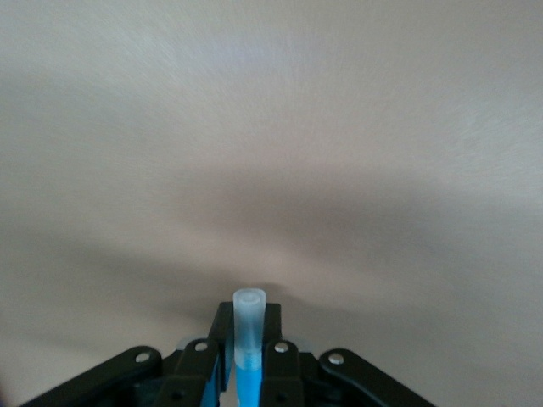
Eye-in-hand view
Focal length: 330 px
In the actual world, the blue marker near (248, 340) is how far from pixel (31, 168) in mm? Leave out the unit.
134
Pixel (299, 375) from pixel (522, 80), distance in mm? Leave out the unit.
157
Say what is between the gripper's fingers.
A blue, tube-like object with a frosted top is between the fingers.
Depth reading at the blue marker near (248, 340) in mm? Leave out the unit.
150
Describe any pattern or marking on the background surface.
It is plain, with no printed pattern, only soft darker shadows.
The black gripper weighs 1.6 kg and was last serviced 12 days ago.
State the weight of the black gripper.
1.6 kg
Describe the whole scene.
Black gripper fingers at the bottom of the view hold an upright blue, tube-like object with a frosted, pale blue top. Behind them is a plain greyish-beige surface with soft, blurry shadows across it.
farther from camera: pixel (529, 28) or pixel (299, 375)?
pixel (529, 28)
